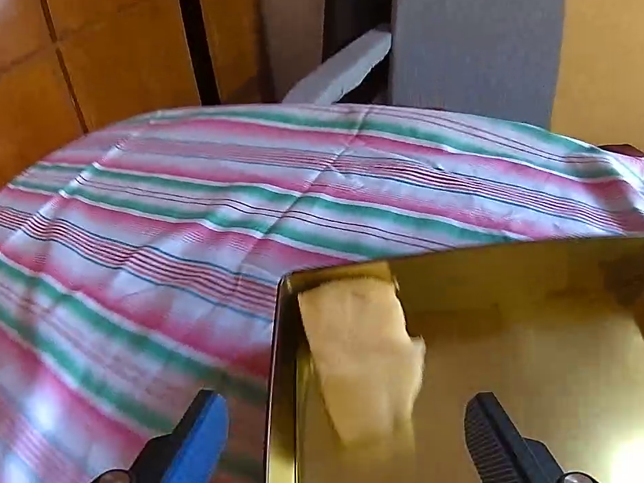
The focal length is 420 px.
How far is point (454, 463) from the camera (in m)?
0.200
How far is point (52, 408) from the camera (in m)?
0.233
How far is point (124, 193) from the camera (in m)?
0.422
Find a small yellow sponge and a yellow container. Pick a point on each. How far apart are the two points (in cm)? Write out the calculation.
Small yellow sponge: at (368, 362), depth ~ 19.1 cm
Yellow container: at (608, 347), depth ~ 23.6 cm
Offset across the image ~ 16.3 cm
Depth offset = 23.6 - 19.1 = 4.5 cm
Straight-line distance = sqrt(offset across the image**2 + depth offset**2) = sqrt(16.3**2 + 4.5**2) = 16.9 cm
